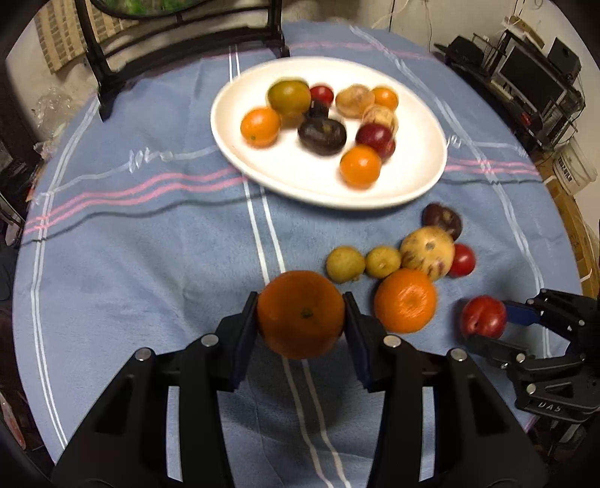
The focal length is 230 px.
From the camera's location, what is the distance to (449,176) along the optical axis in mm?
218

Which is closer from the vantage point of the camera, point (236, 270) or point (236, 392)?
point (236, 392)

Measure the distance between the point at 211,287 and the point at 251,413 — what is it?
9.7 centimetres

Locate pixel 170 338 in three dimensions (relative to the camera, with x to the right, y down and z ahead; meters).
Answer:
(-0.095, 0.074, 0.140)

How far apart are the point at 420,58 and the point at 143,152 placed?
0.57 metres

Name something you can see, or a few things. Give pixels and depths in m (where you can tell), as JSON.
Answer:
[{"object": "black chair", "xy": [180, 49]}, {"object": "blue striped cloth", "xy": [149, 262], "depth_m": 0.160}]

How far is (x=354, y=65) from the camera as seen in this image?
10.02 inches

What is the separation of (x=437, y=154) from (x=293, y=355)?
0.746ft

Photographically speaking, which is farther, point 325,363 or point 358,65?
point 358,65

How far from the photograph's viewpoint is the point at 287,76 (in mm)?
252

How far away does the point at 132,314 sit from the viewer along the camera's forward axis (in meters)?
0.14

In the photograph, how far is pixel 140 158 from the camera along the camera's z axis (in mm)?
202

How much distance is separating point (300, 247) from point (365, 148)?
0.323 feet

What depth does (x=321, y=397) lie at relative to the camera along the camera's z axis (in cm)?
13.1

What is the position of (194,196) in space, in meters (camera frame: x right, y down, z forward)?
(-0.093, -0.036, 0.187)

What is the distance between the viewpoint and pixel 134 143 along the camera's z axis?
0.21m

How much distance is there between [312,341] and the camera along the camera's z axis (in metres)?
0.10

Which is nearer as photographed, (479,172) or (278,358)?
(278,358)
